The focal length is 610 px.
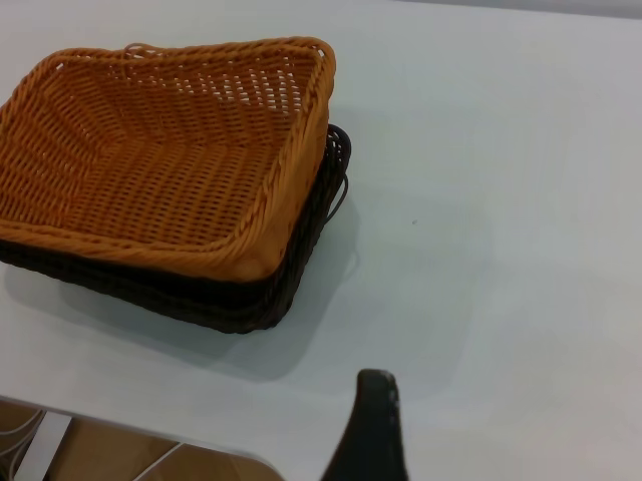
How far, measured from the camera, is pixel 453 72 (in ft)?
2.264

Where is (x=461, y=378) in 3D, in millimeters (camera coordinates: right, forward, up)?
(117, 489, -105)

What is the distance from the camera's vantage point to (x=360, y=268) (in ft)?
1.827

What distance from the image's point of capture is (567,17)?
72.9 centimetres

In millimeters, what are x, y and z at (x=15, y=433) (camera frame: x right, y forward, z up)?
(-719, 1475, -449)

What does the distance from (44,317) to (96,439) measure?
1.009 meters

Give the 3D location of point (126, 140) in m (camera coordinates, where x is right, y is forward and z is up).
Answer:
(-0.194, 0.632, 0.109)

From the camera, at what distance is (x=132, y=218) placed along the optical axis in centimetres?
57.3

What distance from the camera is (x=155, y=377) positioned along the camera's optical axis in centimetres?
51.6

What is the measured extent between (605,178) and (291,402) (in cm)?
36.5

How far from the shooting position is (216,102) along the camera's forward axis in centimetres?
56.7

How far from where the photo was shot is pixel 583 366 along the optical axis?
1.595 feet

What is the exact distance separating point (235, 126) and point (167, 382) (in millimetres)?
243

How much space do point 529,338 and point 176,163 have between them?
1.196 feet

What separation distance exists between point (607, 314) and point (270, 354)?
0.925 ft

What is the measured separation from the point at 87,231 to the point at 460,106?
0.403 meters

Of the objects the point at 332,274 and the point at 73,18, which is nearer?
the point at 332,274

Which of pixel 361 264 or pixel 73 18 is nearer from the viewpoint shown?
pixel 361 264

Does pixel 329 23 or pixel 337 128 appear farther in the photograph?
pixel 329 23

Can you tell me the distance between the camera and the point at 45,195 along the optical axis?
1.906 ft

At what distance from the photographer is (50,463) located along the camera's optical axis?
4.684 feet
